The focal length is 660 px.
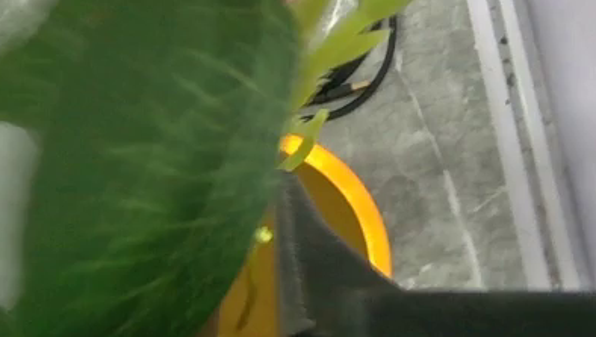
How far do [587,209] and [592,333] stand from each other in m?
0.48

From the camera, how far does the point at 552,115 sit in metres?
0.49

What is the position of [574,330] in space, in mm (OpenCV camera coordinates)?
(14, 8, 34)

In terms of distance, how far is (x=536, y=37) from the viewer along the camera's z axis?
0.49 meters

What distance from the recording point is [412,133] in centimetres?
47.5

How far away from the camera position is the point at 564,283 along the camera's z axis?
0.47m

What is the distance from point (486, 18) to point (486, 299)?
48.1 cm

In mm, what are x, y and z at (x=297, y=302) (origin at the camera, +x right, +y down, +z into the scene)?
(0, 15, 75)

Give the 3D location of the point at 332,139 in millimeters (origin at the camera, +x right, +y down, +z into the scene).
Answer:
(24, -22, 479)

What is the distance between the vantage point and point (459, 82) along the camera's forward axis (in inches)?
18.79

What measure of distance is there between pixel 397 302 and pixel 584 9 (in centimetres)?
43.9

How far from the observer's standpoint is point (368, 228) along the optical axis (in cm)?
20.1

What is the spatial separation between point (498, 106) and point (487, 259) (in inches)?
4.26

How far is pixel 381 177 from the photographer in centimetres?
47.3

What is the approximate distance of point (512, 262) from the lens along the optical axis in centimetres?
46.3

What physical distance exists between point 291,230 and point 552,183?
0.41 m

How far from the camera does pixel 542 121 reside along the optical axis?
1.583ft
